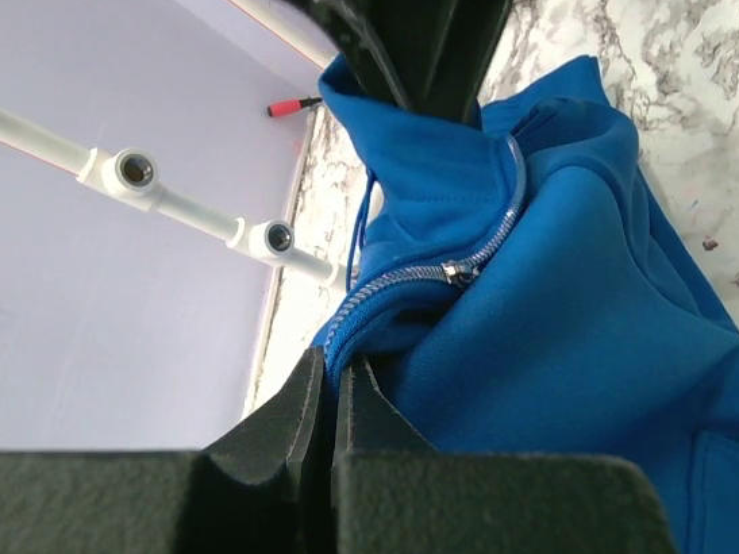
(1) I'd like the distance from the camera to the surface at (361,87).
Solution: Roughly 25.7 centimeters from the viewpoint.
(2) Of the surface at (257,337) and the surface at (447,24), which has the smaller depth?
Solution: Should be the surface at (447,24).
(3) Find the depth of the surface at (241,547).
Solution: Depth: 5.2 centimeters.
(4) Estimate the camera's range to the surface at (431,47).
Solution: Maybe 24.0 centimeters.
